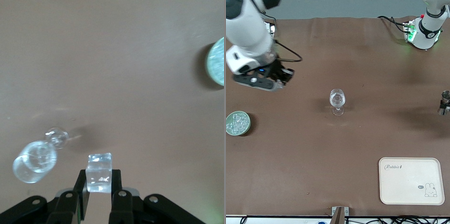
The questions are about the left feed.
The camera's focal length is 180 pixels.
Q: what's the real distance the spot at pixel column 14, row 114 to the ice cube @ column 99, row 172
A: I'd say 49.4 cm.
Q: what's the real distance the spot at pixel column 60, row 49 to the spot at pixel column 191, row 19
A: I'd say 37.4 cm.
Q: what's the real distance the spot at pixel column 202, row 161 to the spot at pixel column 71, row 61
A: I'd say 50.7 cm.
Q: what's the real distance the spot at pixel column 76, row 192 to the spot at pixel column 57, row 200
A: I'd say 1.3 cm.
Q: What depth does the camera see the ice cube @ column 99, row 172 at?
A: Approximately 14.5 cm.
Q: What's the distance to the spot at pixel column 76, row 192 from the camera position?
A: Depth: 11.9 cm.
